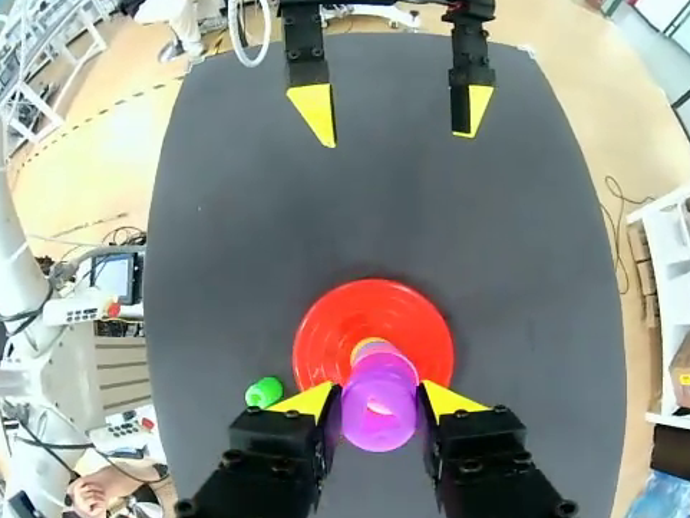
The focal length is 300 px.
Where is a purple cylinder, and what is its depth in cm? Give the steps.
Location: (380, 389)
Edges: (343, 394), (415, 396)
Apparent span = √((415 − 343)² + (396 − 394)²) = 72 px
True span ≈ 2.5 cm
Depth = focal length × true span ÷ apparent span = 300 × 2.5 ÷ 72 = 10.4 cm
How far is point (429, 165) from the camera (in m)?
0.370
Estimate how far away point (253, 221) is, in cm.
33.4
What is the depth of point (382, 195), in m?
0.355
